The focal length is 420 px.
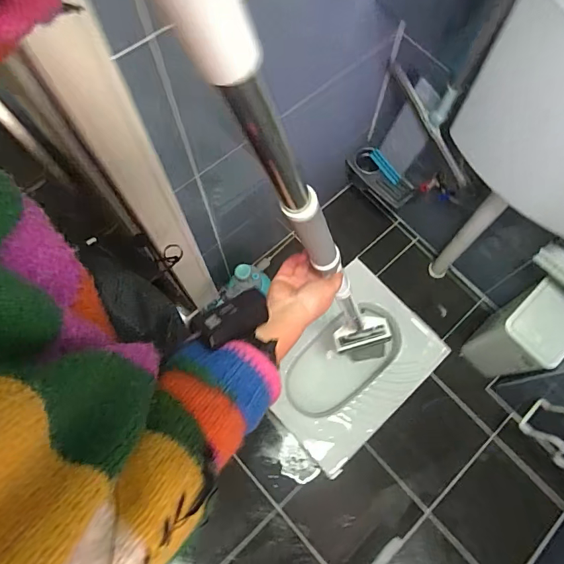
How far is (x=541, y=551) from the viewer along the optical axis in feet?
3.572

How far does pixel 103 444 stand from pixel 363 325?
843mm

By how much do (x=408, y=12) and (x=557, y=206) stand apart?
505 millimetres

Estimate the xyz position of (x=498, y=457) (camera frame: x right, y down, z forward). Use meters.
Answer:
(0.737, 0.593, 1.352)

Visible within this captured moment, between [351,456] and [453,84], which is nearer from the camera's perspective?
[453,84]

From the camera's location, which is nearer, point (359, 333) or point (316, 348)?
point (359, 333)

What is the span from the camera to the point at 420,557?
1120mm

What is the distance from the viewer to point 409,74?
0.975 m

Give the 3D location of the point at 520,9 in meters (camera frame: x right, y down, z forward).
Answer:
(0.405, -0.459, 0.686)

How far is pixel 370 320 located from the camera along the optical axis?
3.370 feet

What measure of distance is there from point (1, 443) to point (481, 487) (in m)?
1.502

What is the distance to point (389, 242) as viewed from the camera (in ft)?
4.748

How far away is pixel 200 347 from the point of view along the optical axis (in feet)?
1.224

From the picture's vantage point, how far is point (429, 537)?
1129 mm

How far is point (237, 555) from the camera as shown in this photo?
3.737 ft

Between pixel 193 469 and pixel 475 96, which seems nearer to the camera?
pixel 193 469

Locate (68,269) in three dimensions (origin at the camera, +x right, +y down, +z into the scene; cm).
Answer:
(-18.8, -1.0, 38.8)

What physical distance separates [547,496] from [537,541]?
13.1 centimetres

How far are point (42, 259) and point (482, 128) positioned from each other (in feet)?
2.879

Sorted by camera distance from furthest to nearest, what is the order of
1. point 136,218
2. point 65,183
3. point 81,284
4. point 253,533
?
point 253,533
point 65,183
point 136,218
point 81,284

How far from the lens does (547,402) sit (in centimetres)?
103.5

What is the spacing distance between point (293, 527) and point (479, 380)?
2.350 ft

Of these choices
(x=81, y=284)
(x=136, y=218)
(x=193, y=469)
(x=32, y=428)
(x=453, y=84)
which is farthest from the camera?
(x=453, y=84)
